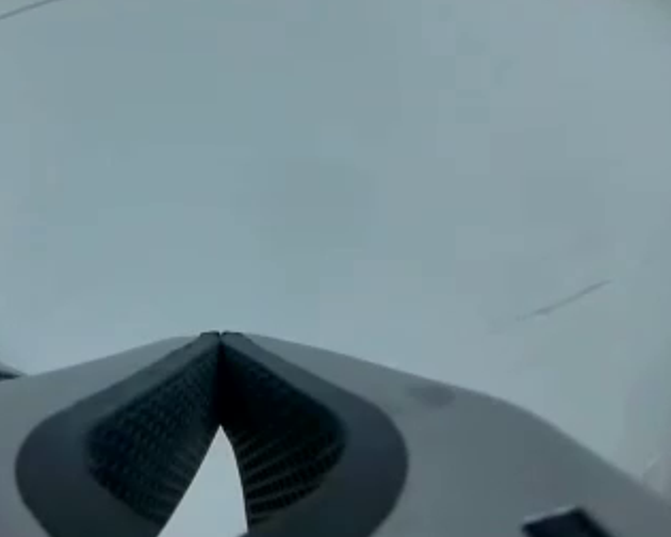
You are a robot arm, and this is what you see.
The depth of the point at <361, 82> is 27.9 in.
The depth of the point at <188, 9> is 24.1 in.
The depth of the point at <292, 250> is 25.7 in.
The depth of the point at <448, 231> is 29.0 in.
The depth of the point at <446, 1> is 31.4 in.
The depth of the point at <52, 92> is 20.2 in.
In this image, the depth of the point at <407, 267> is roughly 27.9 in.
